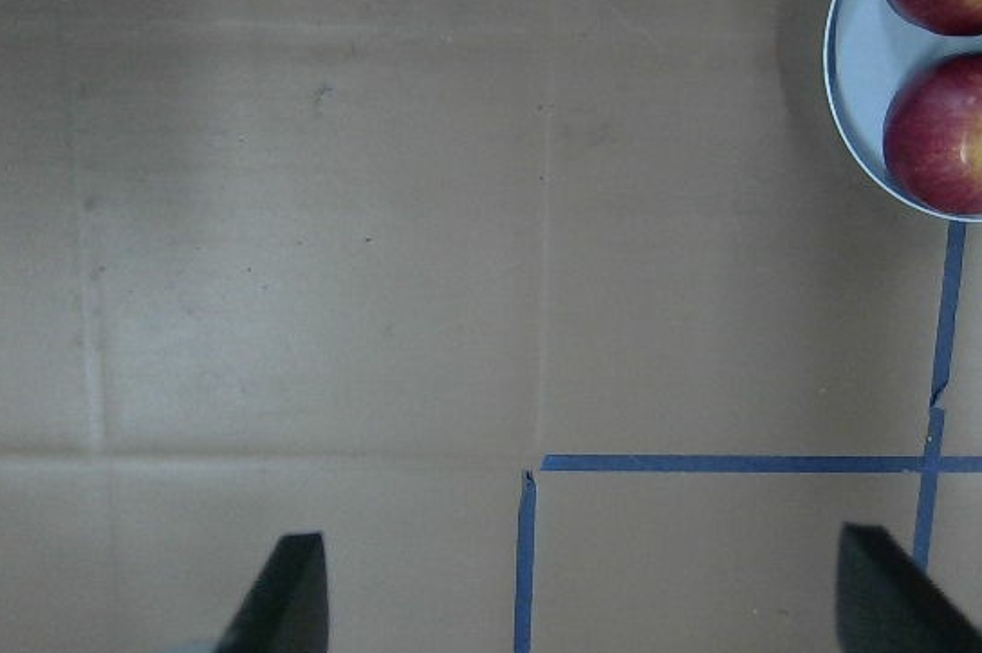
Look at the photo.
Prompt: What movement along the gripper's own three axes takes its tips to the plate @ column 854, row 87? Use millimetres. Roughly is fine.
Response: 168 right, 114 up and 304 forward

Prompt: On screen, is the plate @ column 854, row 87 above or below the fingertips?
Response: above

